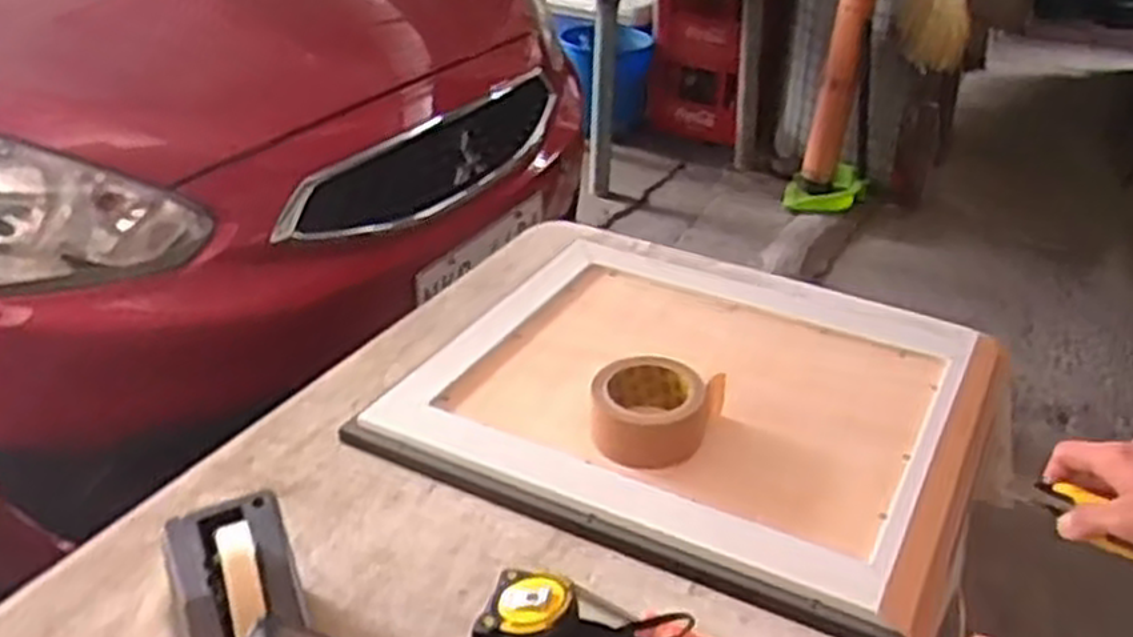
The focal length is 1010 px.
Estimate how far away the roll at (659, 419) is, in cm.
91.9
